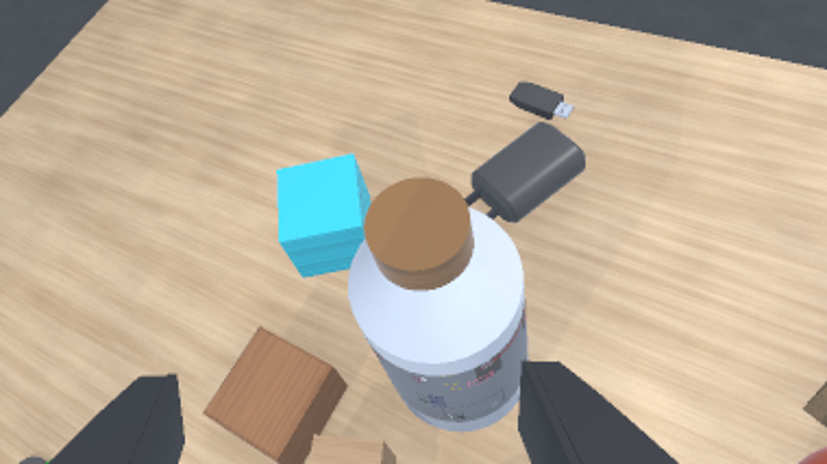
Under 0.3 m from my fingertips to the block at [323, 214]? Yes or no?
yes

Under 0.1 m from my fingertips to the charger at [527, 173]? Yes or no?
no

Under 0.03 m from my fingertips to the bottle at [440, 303]? Yes or no?
no

Under 0.2 m from my fingertips to the block at [277, 399]? Yes or no?
yes

Under 0.61 m from my fingertips to the point at [144, 129]? Yes or no?
yes

Under 0.6 m from my fingertips to the point at [812, 184]? Yes or no?
yes

